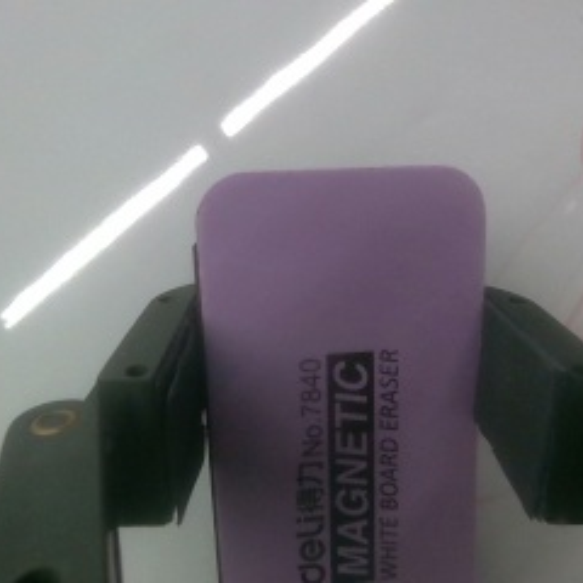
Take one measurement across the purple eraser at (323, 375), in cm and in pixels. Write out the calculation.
Real size ~ 4.4 cm
Opposite edges: (210, 375), (474, 375)
Size in pixels = 474 - 210 = 264 px
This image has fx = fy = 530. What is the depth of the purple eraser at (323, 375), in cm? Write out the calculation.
Distance = focal length * real size / size in pixels = 530 * 4.4 / 264 = 8.8 cm
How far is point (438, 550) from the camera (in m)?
0.09
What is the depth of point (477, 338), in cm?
8.8
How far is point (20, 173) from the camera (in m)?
0.12
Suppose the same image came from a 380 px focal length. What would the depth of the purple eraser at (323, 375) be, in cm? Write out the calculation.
Distance = focal length * real size / size in pixels = 380 * 4.4 / 264 = 6.3 cm
